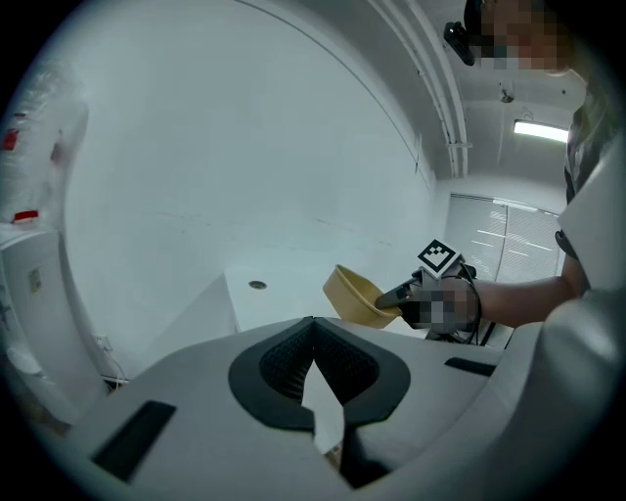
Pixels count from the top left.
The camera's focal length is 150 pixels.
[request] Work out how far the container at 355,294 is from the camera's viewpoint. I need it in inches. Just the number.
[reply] 8.2
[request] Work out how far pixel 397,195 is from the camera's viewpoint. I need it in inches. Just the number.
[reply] 52.9
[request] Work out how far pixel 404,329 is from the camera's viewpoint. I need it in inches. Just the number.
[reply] 18.6
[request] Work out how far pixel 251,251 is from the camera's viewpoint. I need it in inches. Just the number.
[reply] 24.1
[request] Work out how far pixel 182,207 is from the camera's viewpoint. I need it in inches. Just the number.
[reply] 16.1
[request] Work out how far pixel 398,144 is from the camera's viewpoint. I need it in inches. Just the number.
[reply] 47.9
